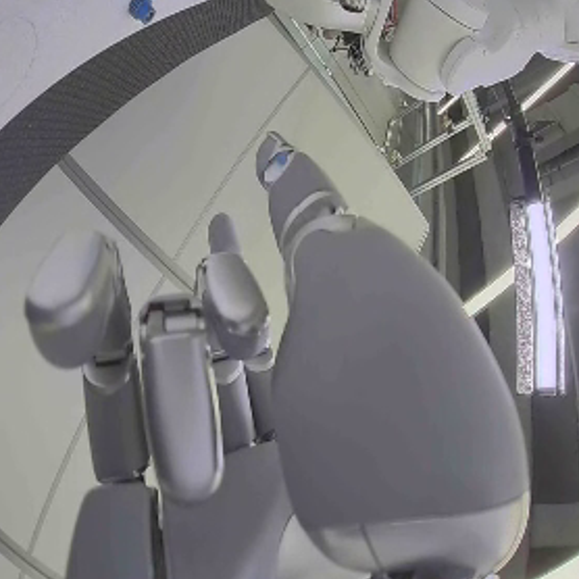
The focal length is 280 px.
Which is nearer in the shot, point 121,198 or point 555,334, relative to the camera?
point 555,334

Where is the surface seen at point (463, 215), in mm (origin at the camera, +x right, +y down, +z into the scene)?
(1801, -603, 2543)

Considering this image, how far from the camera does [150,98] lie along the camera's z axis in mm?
887

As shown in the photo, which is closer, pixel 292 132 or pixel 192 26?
pixel 192 26

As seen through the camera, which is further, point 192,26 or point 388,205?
point 388,205

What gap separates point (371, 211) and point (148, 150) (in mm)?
1001

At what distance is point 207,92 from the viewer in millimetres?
1039

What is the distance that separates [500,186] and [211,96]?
2749mm

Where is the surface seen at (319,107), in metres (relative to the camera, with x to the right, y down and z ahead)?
(0.137, -0.688, 1.217)

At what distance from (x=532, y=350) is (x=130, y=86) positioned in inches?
34.55

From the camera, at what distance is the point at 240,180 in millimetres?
1246

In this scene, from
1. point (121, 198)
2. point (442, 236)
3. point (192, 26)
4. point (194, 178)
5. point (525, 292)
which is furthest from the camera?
point (442, 236)

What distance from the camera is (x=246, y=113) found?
1202mm

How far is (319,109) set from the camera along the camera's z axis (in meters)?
1.218

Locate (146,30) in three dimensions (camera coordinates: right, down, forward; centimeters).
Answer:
(-18.3, -25.6, 27.0)

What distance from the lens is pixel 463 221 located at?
2534 mm

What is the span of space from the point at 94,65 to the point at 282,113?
3.711 ft

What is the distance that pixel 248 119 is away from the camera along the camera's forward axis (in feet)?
4.016

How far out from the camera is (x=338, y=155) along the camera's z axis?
123.9 cm

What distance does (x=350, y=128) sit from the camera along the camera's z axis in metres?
1.220

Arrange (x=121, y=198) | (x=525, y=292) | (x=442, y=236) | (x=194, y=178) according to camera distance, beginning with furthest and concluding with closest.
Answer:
1. (x=442, y=236)
2. (x=194, y=178)
3. (x=121, y=198)
4. (x=525, y=292)

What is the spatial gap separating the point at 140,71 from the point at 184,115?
742 mm

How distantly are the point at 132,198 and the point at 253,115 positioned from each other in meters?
0.651
